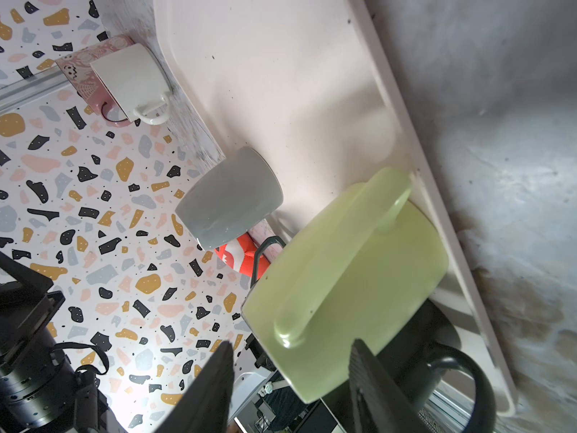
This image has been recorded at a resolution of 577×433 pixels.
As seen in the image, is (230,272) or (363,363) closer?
(363,363)

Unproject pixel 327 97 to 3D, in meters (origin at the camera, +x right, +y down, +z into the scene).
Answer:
(0.022, -0.063, 0.136)

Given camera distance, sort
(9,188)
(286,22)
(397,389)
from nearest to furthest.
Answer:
(397,389) → (286,22) → (9,188)

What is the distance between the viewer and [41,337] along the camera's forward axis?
276 mm

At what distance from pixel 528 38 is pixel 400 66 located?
3.9 centimetres

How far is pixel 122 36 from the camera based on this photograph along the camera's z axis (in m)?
0.420

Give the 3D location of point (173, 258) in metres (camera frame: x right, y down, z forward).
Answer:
(-0.360, 0.122, 0.768)

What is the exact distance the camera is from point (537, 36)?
65 millimetres

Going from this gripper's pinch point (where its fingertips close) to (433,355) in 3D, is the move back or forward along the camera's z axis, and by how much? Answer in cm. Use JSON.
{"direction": "forward", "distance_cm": 5.8}

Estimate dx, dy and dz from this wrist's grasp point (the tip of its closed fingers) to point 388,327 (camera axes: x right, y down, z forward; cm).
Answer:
(4.9, 0.2, 2.8)

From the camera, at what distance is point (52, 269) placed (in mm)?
656

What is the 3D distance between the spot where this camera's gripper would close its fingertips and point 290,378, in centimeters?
2.4

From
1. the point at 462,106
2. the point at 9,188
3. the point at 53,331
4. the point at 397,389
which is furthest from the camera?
the point at 53,331

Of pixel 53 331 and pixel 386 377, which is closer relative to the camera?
pixel 386 377

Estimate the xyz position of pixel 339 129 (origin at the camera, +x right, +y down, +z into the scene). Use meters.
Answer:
(0.031, -0.048, 0.143)

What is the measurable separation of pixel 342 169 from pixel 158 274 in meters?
0.760

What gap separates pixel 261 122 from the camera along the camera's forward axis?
0.721 ft

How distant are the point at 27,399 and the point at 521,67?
1.537 feet

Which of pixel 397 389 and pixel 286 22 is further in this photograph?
pixel 286 22

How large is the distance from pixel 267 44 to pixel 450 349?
209mm

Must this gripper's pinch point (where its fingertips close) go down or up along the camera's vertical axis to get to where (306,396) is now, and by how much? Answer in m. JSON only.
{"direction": "down", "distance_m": 0.027}

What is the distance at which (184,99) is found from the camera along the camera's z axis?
38.3 centimetres

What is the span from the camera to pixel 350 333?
0.116 metres

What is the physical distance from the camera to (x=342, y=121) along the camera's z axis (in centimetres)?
13.8

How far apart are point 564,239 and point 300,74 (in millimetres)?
139

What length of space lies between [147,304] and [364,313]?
0.809 metres

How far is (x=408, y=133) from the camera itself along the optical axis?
10.0cm
